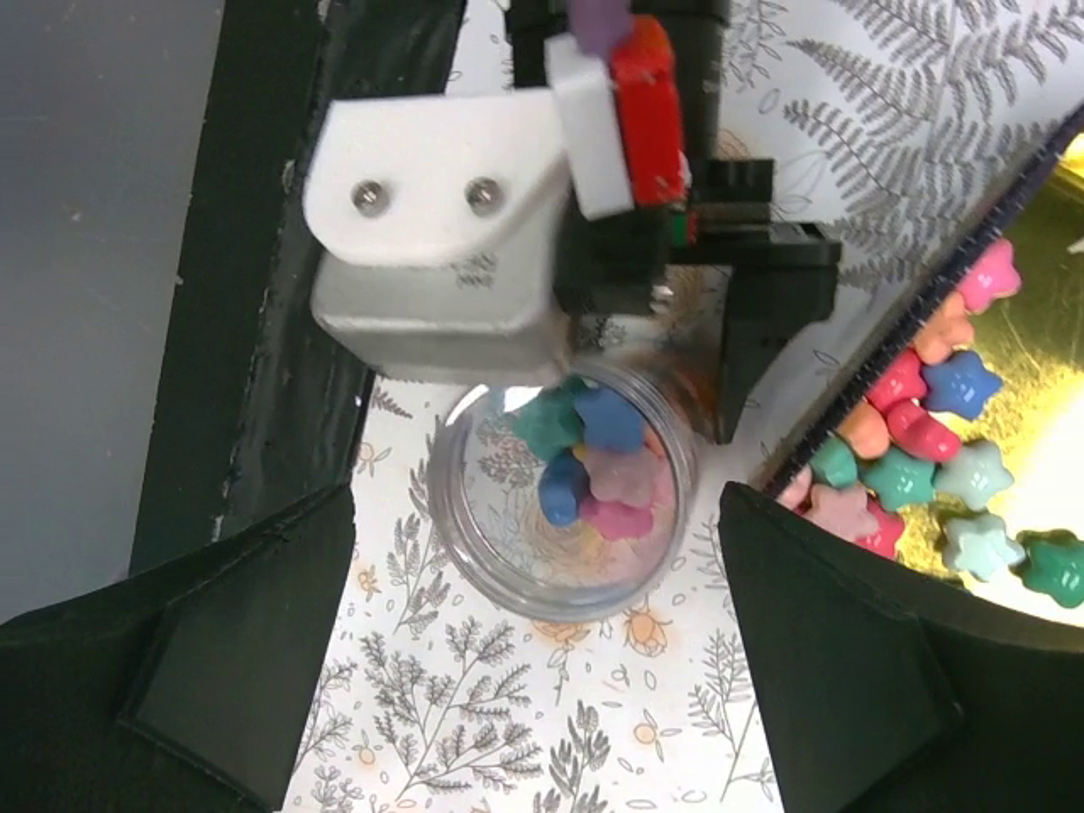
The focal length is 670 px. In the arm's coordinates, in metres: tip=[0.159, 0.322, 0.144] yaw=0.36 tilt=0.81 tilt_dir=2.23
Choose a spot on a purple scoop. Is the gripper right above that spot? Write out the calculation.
Purple scoop: at (600, 24)
Where the gripper would land: (589, 460)
Gap right in the image ≈ 0.027 m
Gap up in the image ≈ 0.072 m
Image right, in the arm's axes = (cos(yaw), sin(yaw)) = (cos(0.36), sin(0.36)) = (0.936, 0.352)
Image up, in the arm's axes = (-sin(yaw), cos(yaw)) = (-0.352, 0.936)
Move = gap right * image right + gap up * image up = 0.027 * (0.936, 0.352) + 0.072 * (-0.352, 0.936) = (0.000, 0.077) m
New position = tip + move = (0.159, 0.322) + (0.000, 0.077) = (0.159, 0.399) m
Length of the move = sqrt(0.000^2 + 0.077^2) = 0.077 m
Lined up (within 0.02 m)? 0.077 >= 0.02, so no
